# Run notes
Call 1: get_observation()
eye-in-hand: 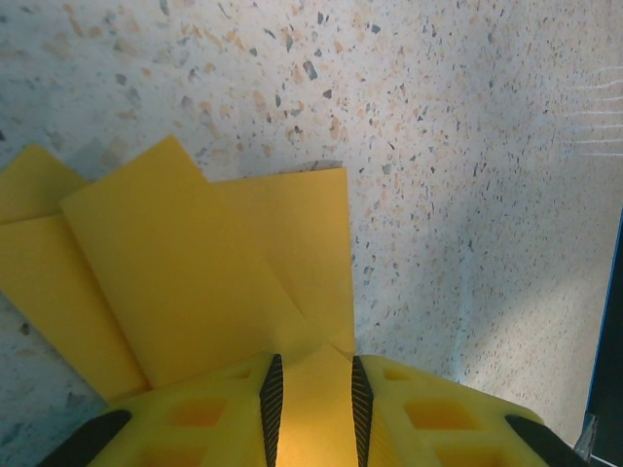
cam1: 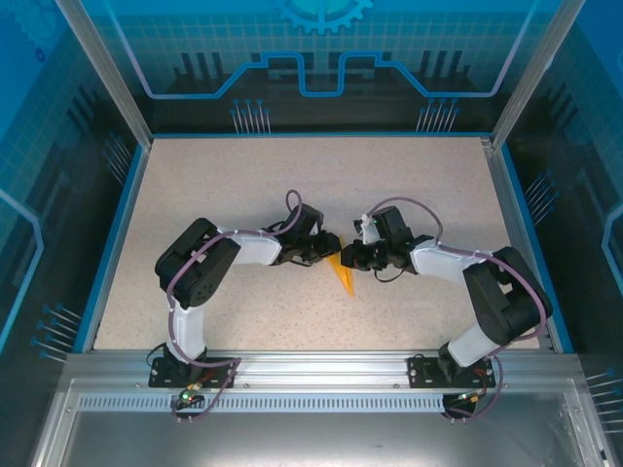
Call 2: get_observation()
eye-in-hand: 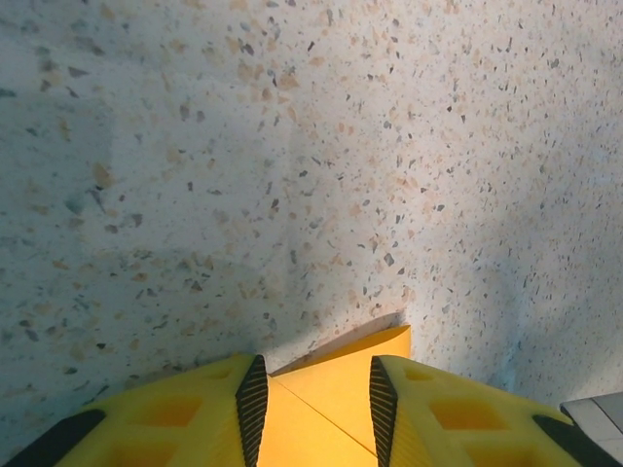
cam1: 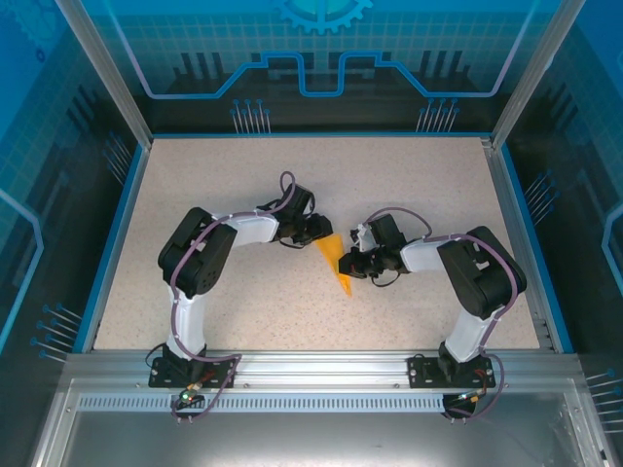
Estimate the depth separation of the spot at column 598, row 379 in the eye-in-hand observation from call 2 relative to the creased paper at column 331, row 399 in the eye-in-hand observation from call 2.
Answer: 0.161 metres, approximately.
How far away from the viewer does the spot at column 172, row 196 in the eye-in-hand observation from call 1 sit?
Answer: The depth is 0.070 metres.
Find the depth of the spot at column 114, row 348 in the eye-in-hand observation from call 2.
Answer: Close to 0.074 metres.
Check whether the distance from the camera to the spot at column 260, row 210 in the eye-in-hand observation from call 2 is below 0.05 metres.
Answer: No.
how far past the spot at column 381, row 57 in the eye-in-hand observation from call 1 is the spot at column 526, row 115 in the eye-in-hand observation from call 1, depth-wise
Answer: 0.082 metres farther.
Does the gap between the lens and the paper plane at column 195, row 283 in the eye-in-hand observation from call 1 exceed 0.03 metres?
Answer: Yes.
